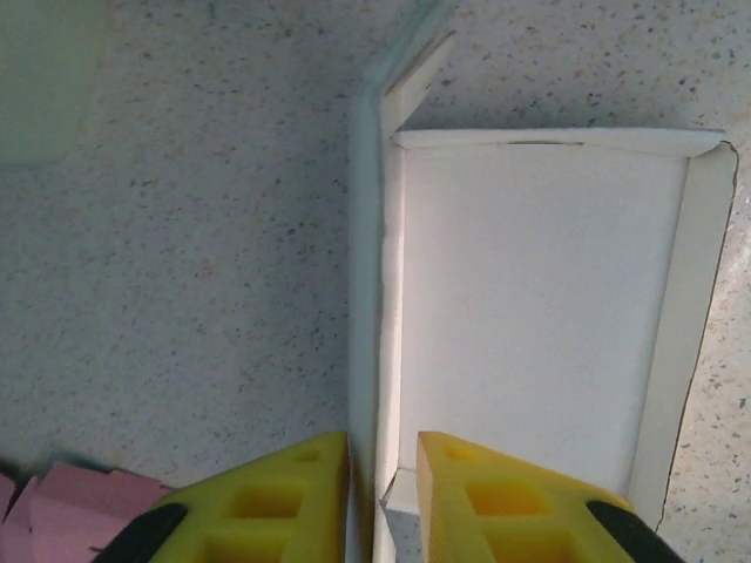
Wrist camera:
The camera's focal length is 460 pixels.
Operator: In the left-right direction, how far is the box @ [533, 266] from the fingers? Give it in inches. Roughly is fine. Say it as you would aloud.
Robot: Right by three inches.
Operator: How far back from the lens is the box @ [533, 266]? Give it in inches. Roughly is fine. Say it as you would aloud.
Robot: Nine inches.
